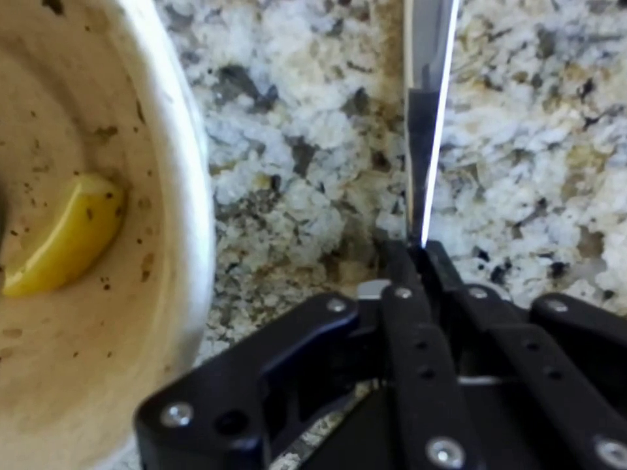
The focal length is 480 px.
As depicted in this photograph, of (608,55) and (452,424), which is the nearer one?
(452,424)

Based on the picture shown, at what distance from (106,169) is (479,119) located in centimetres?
12.5

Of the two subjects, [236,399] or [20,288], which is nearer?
[236,399]

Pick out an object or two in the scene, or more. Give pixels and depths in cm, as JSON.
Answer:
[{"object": "round cream top bowl", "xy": [186, 216], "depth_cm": 11.0}, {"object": "slim silver metal utensil", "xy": [426, 123], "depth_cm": 15.0}]

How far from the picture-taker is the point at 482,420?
0.084 m

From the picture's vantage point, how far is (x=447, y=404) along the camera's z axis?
0.254 feet

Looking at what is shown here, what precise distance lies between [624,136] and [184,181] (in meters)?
0.135

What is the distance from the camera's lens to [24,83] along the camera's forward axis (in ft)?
0.515

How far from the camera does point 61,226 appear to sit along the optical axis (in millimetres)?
158

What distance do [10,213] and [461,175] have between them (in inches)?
6.28

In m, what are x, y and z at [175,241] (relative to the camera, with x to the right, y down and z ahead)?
(-0.032, 0.002, 0.112)

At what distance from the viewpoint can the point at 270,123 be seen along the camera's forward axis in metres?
0.164

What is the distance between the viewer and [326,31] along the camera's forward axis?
0.152 metres

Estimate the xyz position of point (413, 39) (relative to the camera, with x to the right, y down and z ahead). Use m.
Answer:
(0.030, -0.059, 0.144)

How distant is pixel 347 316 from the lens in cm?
11.9

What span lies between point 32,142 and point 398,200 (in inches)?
4.94

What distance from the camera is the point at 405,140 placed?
6.12 inches
